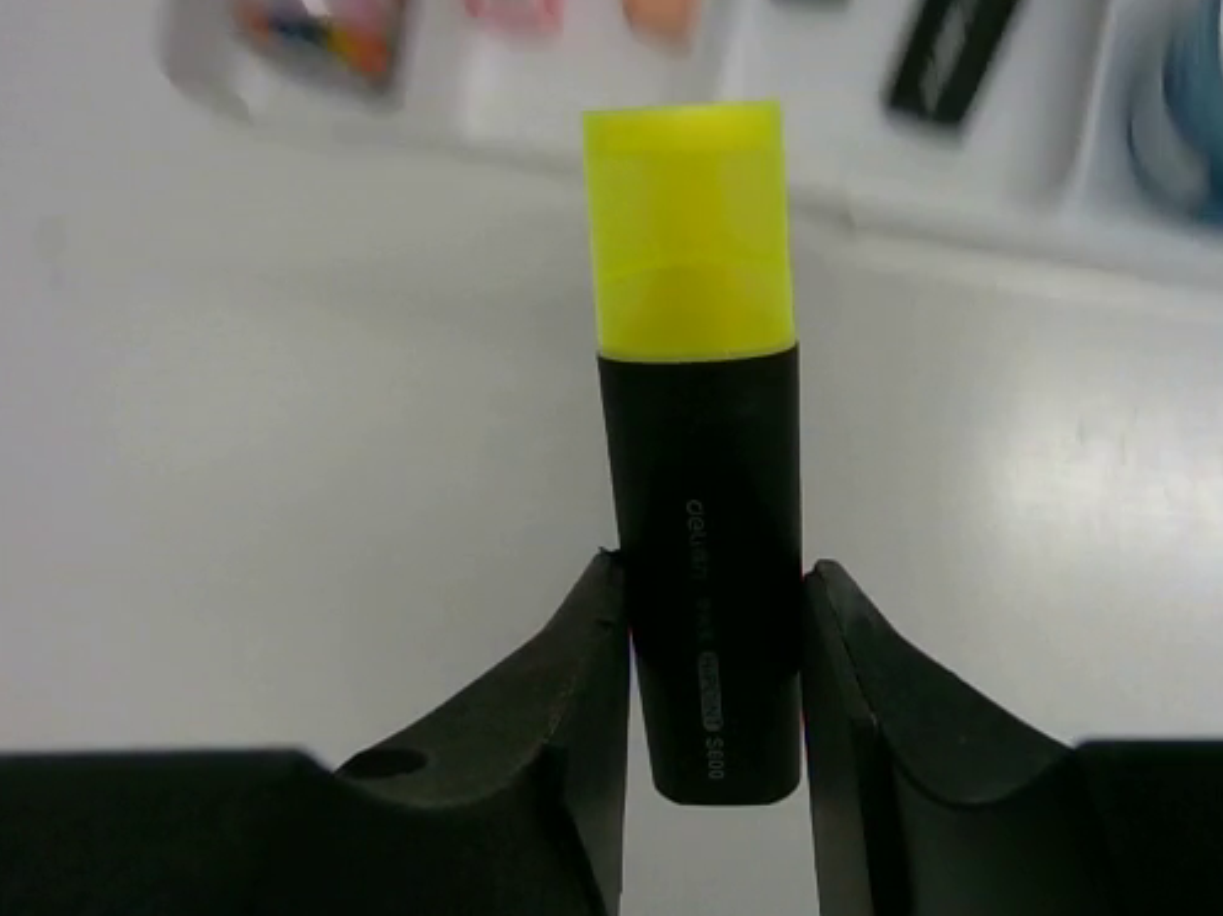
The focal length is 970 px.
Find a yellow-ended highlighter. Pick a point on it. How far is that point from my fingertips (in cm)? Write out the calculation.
Where the fingertips would meet: pixel (720, 579), depth ≈ 14.9 cm
Yellow-ended highlighter: pixel (685, 180), depth ≈ 11.8 cm
Forward = object depth − fingertip depth = 11.8 − 14.9 = -3.1 cm
Right of the fingertips ≈ -0.4 cm
Down from the fingertips ≈ -5.3 cm
Distance = √(forward² + right² + down²) = √((-3.1)² + (-0.4)² + (-5.3)²) = 6.2 cm
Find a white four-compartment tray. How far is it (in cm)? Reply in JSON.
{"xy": [1034, 180], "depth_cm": 26.4}
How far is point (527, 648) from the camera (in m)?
0.105
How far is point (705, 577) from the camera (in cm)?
13.3
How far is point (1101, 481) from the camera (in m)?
0.265
